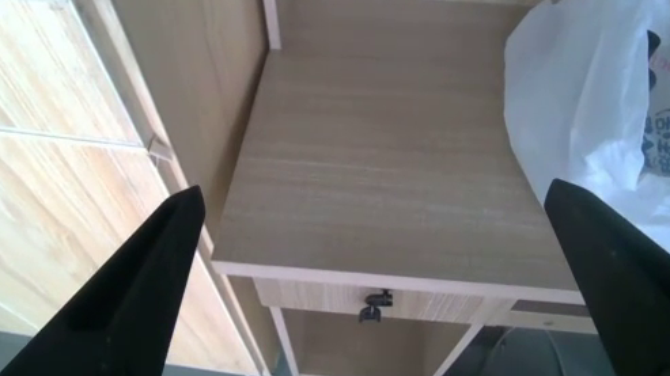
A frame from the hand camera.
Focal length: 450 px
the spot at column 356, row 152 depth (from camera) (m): 0.496
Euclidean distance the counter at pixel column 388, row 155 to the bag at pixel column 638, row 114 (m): 0.229
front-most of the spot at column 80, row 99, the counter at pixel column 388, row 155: spot at column 80, row 99
